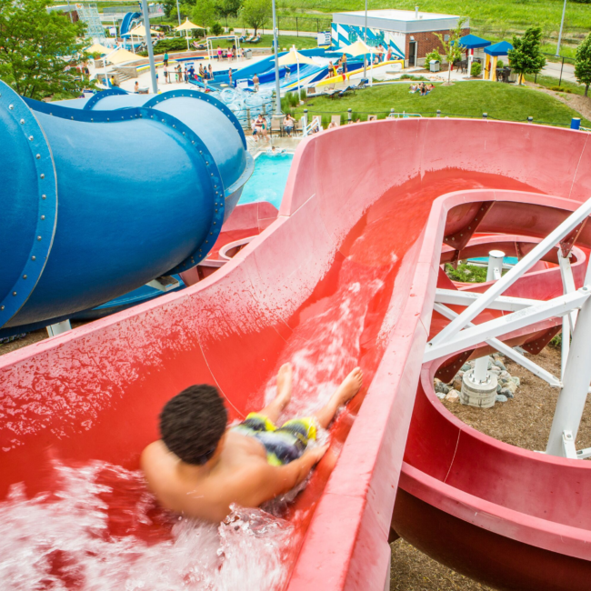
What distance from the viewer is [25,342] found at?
9781 mm

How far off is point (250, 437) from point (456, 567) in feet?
5.16

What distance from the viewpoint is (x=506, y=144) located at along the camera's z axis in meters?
7.65

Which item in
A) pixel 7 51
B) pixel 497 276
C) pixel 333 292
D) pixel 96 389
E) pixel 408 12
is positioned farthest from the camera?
pixel 408 12

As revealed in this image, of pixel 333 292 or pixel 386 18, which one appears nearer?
pixel 333 292

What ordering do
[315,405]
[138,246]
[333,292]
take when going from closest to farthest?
[315,405]
[138,246]
[333,292]

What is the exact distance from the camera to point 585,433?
7688mm

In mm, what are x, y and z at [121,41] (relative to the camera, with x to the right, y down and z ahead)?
(-15798, -23057, 47625)

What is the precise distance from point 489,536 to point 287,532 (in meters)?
1.18

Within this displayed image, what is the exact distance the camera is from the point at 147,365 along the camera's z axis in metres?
3.24

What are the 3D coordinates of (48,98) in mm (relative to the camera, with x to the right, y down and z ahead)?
(-8245, -6575, 17531)

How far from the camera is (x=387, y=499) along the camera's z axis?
6.78 ft

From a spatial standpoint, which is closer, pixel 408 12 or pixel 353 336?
pixel 353 336

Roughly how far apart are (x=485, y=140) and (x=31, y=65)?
1418 centimetres

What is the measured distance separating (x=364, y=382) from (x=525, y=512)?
1812 millimetres

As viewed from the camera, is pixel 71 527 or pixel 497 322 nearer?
pixel 71 527

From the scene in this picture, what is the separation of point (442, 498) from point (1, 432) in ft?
7.35

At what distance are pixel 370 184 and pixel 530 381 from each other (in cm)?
502

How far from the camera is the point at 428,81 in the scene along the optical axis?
26.8m

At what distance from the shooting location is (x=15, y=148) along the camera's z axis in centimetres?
318

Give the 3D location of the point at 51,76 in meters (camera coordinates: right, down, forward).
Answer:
(-7.62, -6.82, 16.38)

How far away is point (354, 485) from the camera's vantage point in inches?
76.1

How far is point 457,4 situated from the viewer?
4659 cm
